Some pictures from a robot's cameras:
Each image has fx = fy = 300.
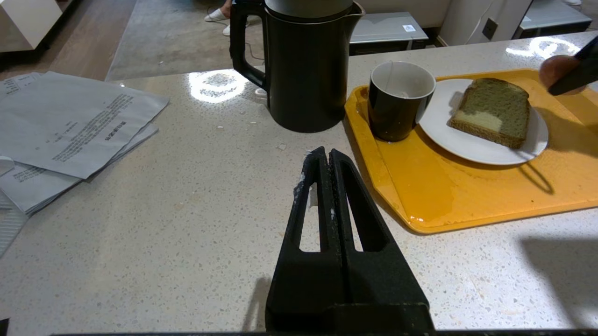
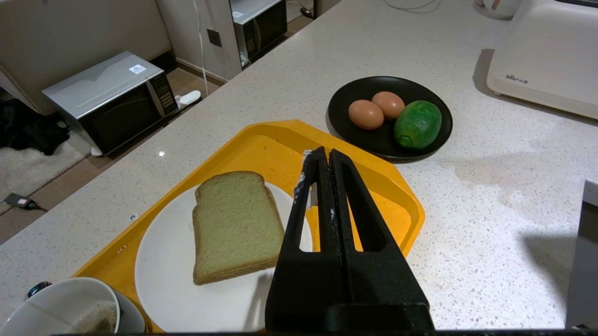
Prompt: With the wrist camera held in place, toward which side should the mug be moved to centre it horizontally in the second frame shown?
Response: Right.

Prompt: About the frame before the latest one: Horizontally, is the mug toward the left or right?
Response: Right.

